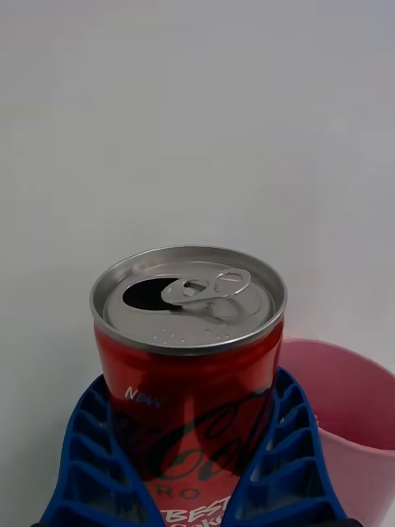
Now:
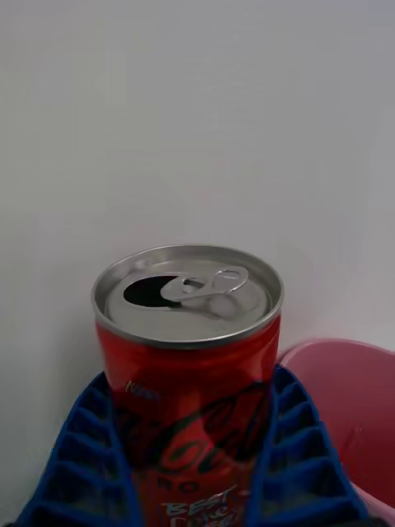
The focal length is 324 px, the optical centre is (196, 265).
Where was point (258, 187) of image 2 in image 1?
[252, 215]
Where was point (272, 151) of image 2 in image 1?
[262, 192]
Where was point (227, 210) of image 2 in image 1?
[231, 229]
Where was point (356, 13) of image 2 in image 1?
[317, 110]
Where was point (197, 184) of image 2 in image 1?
[213, 210]
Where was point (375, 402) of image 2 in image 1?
[340, 391]
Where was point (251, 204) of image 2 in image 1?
[247, 226]
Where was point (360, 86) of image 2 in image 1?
[322, 153]
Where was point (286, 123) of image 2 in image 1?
[272, 175]
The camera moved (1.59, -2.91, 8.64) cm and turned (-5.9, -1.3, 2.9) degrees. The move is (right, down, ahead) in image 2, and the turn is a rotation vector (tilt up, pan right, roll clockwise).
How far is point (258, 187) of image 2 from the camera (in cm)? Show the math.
Match in image 1: (252, 215)
Lens distortion: small
Corrected for the turn = (252, 215) rotated by (5.9, 1.3, -2.9) degrees = (257, 177)
Parallax in y = 177 - 187 = -10 px
Pixels from centre = 177 - 265 = -88 px
Depth = (focal length · move down - pixels from centre · move ahead) / parallax = (324 · (-2.91) - (-88) · 8.64) / (-10) = (-942.84 - (-760.32)) / (-10) = -182.52 / (-10) = 18.3 cm
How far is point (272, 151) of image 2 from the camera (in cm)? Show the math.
Match in image 1: (262, 192)
Lens distortion: small
Corrected for the turn = (262, 192) rotated by (5.9, 1.3, -2.9) degrees = (267, 152)
Parallax in x = 267 - 272 = -5 px, too small to triangulate
Depth ≈ 18.5 cm
